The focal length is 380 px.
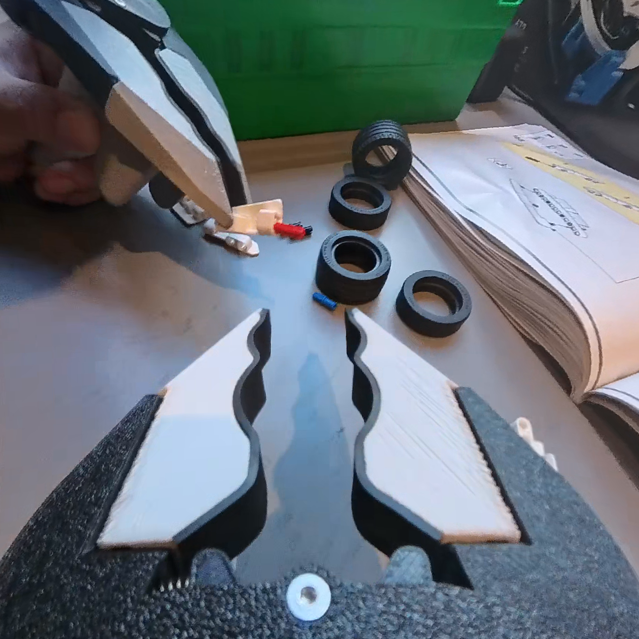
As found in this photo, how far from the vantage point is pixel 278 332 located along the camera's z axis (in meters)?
0.214

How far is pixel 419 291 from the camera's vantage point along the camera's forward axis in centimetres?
24.8

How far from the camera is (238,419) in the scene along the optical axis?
0.275 feet

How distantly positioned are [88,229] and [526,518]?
10.55 inches

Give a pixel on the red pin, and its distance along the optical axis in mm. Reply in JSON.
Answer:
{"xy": [285, 228], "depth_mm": 167}

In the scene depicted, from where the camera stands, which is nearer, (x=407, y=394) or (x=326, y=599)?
(x=326, y=599)

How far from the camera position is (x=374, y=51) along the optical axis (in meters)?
0.304

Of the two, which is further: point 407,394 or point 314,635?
point 407,394

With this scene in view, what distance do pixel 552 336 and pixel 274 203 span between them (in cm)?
17.0

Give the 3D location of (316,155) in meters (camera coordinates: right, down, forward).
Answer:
(-0.002, -0.133, 0.328)

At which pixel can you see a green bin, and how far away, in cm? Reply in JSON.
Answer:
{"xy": [325, 45], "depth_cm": 28.5}

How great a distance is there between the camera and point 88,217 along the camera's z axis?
0.812 feet

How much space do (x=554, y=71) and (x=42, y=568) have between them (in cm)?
53.9

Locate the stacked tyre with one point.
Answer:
(353,267)

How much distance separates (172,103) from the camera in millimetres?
172

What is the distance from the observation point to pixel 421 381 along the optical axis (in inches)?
3.87

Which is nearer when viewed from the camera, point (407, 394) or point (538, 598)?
point (538, 598)

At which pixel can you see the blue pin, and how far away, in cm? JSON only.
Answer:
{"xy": [325, 299], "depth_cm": 22.6}

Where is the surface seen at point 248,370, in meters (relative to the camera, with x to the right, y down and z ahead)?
(-0.019, 0.014, 0.101)

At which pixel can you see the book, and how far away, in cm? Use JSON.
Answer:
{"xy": [571, 253], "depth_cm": 23.4}

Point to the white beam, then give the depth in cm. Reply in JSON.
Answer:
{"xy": [256, 215], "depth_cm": 17.4}

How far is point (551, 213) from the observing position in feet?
0.875

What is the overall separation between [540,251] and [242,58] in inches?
9.04
